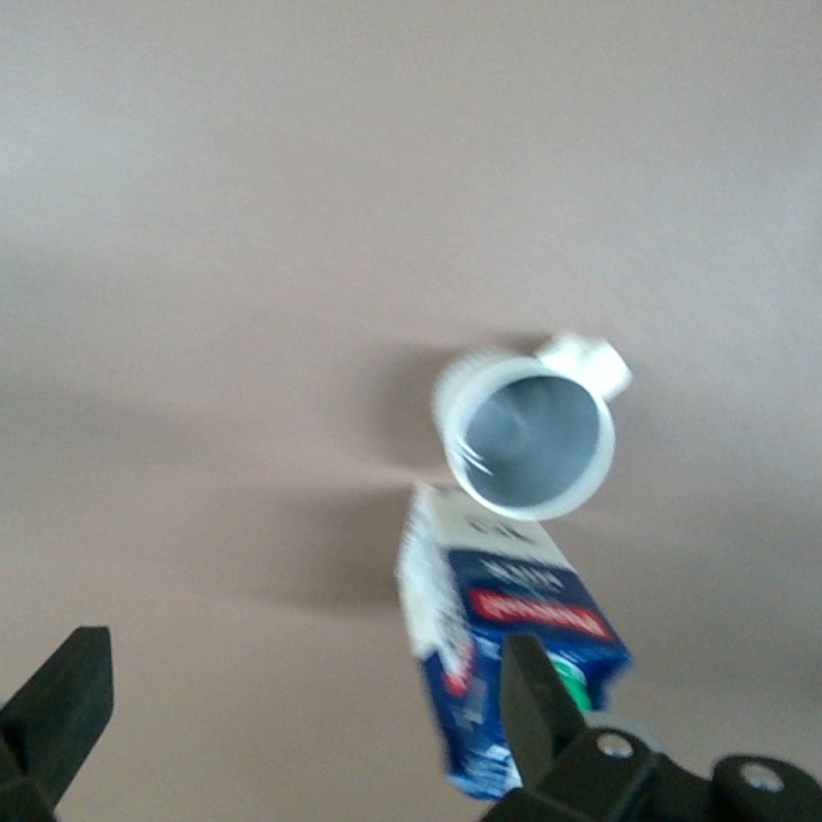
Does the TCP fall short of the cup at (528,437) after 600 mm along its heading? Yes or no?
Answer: no
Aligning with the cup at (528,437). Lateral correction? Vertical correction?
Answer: 129 mm to the right; 25 mm up
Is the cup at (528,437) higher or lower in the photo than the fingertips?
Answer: higher
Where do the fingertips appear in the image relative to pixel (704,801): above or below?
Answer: above
